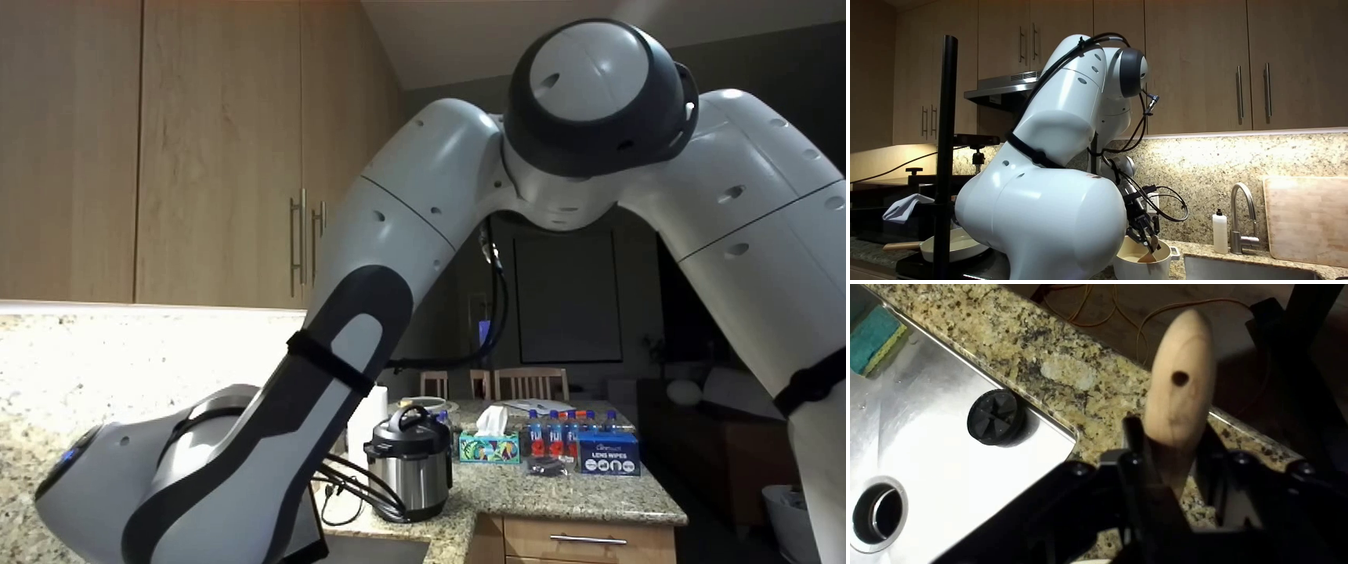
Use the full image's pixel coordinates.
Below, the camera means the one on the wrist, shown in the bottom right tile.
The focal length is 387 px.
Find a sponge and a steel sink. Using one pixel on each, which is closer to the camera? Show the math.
Sponge: pixel (872, 341), depth ≈ 65.4 cm
Steel sink: pixel (932, 466), depth ≈ 59.1 cm
Depths: 59.1 < 65.4
Answer: steel sink
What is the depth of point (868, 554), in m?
0.57
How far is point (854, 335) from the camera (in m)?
0.66
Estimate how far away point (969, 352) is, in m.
0.43
